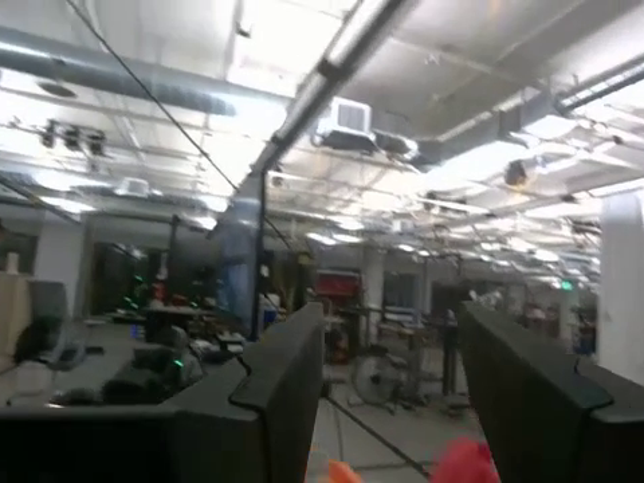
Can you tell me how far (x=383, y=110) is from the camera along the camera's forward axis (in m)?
3.814

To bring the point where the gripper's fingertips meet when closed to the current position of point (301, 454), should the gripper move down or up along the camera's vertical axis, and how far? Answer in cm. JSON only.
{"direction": "down", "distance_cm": 2.1}

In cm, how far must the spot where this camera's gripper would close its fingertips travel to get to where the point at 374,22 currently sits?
195.0

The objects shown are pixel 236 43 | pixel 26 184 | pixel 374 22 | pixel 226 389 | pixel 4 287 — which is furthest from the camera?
pixel 26 184

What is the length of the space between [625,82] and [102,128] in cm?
465.7

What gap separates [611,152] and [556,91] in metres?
1.011

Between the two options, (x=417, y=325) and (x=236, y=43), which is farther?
(x=417, y=325)

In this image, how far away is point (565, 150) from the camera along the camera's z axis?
3.755 metres

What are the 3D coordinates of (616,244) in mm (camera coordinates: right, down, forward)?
(3096, 34, 4347)

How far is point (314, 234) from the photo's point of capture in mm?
5253

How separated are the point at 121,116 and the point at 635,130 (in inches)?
183.77

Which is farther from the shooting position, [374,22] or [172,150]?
[172,150]

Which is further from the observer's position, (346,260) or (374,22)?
(346,260)

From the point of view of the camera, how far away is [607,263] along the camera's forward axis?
14.394 ft

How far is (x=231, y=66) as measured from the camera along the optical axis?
11.740ft

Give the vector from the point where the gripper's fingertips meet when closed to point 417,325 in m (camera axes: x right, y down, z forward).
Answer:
(1.082, 0.937, 4.796)

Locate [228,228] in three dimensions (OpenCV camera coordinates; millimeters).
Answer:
(-315, -44, 1509)

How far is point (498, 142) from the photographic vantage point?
3.753 meters

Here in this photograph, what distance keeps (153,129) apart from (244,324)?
155.88 inches

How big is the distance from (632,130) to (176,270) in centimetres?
406.9

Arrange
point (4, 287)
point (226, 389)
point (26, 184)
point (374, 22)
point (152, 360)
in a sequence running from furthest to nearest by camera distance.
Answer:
point (26, 184)
point (4, 287)
point (374, 22)
point (152, 360)
point (226, 389)

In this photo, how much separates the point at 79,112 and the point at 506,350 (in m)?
4.990

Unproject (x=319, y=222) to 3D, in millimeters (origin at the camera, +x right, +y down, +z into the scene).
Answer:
(-15, -234, 5261)

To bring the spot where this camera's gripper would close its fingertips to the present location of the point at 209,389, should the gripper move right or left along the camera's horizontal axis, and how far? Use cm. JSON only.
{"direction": "left", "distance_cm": 3.4}

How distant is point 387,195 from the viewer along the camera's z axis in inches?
203.72

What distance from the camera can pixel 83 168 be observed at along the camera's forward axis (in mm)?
4971

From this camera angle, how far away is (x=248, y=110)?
3.609 meters
